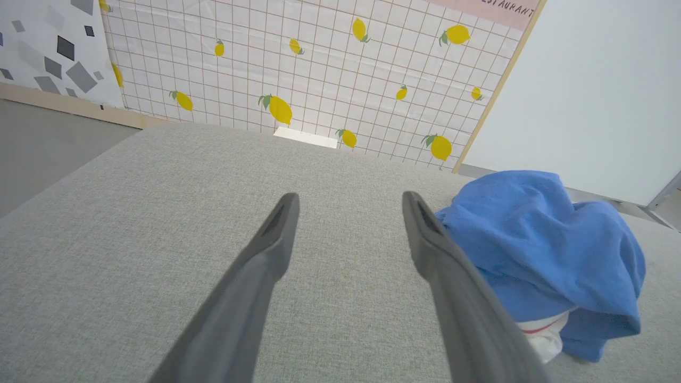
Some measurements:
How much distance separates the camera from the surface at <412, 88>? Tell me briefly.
834 mm from the camera.

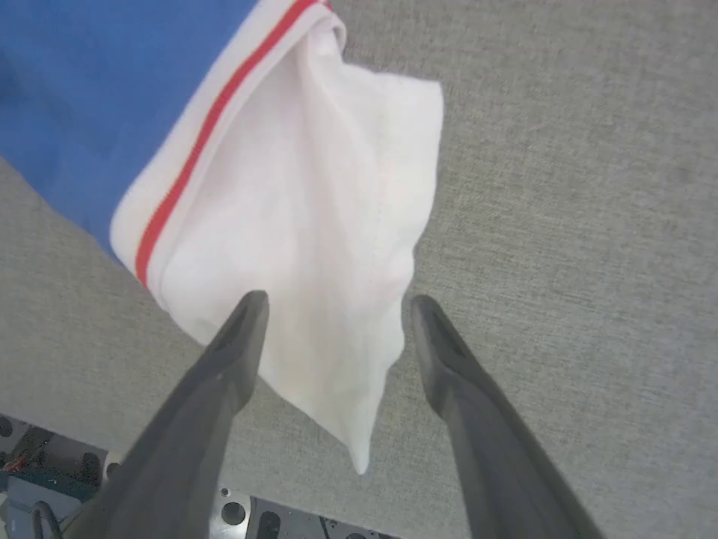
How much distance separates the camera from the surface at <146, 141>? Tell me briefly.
101 mm from the camera.

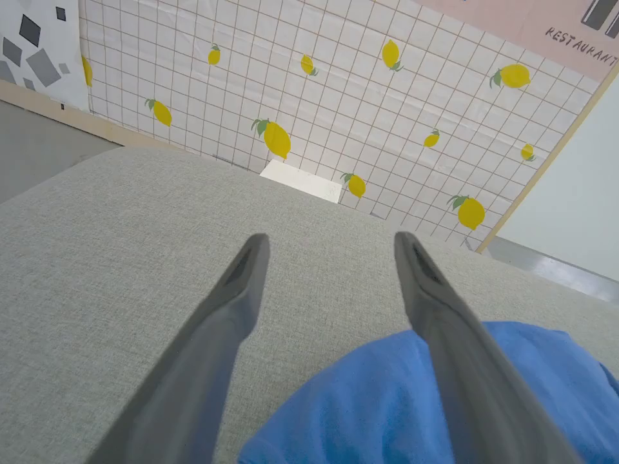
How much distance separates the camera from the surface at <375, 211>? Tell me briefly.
936 mm from the camera.

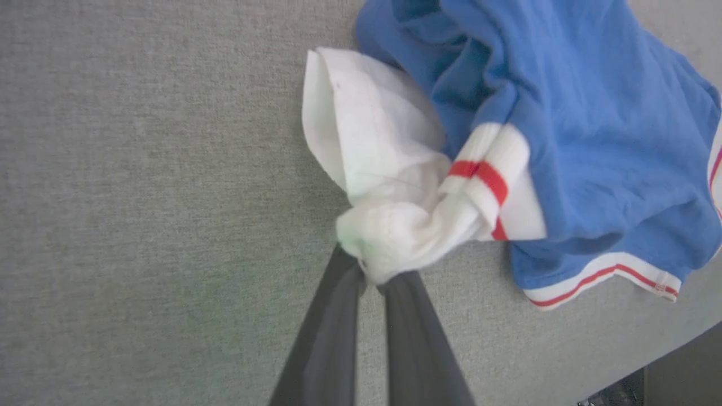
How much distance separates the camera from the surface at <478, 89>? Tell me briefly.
95 mm from the camera.

